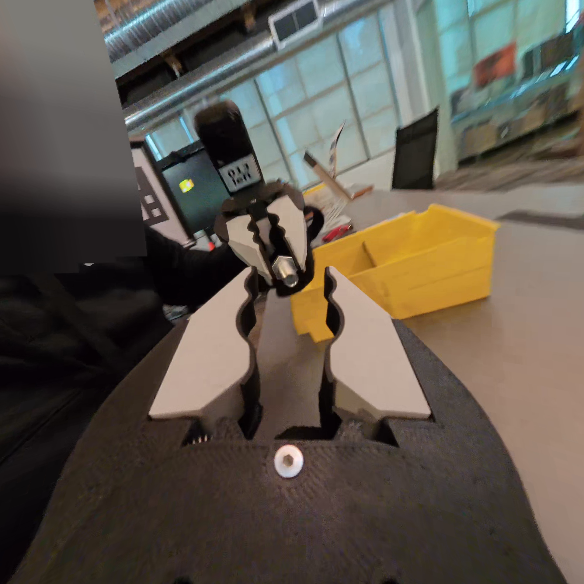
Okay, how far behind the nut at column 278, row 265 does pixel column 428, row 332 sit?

The gap is 0.16 meters.

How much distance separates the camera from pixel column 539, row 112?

It's about 3.91 meters away.

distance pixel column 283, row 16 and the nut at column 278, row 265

Estimated: 4.86 meters.

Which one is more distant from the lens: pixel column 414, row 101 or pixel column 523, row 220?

Pixel column 414, row 101 sits farther back.

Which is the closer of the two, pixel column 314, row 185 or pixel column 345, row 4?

Pixel column 345, row 4 is closest.

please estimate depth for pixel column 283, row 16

Close to 3.31 meters.

